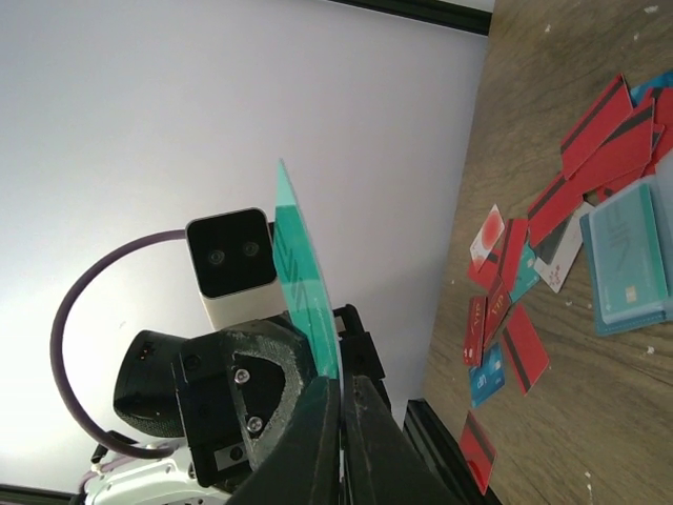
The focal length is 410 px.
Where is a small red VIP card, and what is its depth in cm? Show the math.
Location: (473, 347)
Edge pixels: (471, 365), (477, 295)
Size in the image = sqrt((477 - 471)^2 + (365 - 295)^2) = 70 px
Actual size: about 9.3 cm
Depth = focal length * actual size / size in the image = 410 * 9.3 / 70 = 54.5 cm
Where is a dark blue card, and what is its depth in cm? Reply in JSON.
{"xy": [487, 379], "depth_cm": 49.3}
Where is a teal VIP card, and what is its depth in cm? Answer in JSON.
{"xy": [627, 253], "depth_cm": 29.1}
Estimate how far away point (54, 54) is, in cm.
73.1
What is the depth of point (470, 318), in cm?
57.4
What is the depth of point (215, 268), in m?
0.21
